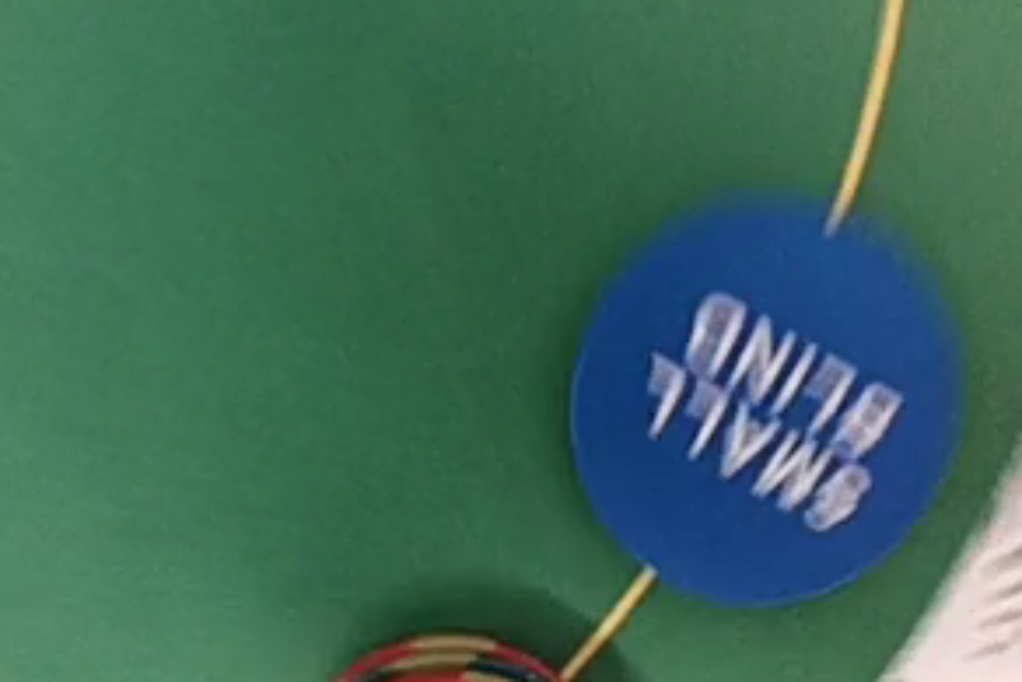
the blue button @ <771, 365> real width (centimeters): 5.0
